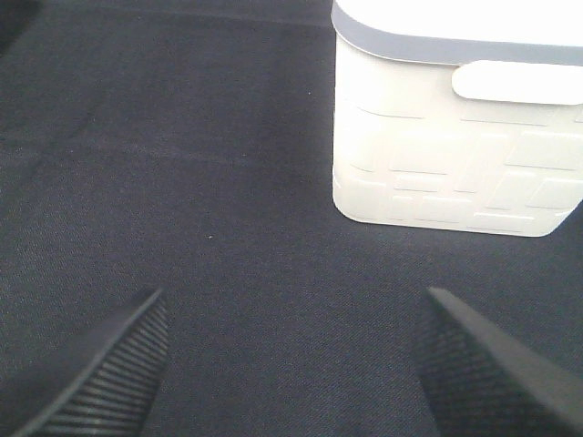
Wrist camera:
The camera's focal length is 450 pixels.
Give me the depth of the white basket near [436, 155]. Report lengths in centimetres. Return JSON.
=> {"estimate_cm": 33}
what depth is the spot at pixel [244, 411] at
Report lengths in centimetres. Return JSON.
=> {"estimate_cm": 32}
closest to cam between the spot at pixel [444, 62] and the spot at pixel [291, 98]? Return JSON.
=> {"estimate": "spot at pixel [444, 62]"}
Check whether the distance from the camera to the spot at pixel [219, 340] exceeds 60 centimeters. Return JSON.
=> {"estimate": false}
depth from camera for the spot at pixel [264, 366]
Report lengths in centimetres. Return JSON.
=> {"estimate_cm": 34}
